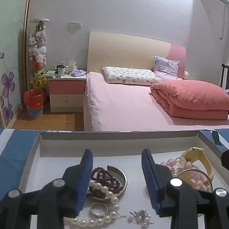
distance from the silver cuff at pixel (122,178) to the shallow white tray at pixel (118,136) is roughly 0.08 meters
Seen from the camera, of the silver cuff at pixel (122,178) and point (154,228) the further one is the silver cuff at pixel (122,178).
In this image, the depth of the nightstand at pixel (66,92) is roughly 1.80 meters.
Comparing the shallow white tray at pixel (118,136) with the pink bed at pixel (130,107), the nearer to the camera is the shallow white tray.
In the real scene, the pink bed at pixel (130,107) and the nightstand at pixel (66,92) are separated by 0.94 meters, point to point.
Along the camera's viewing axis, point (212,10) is 1.90 meters out.
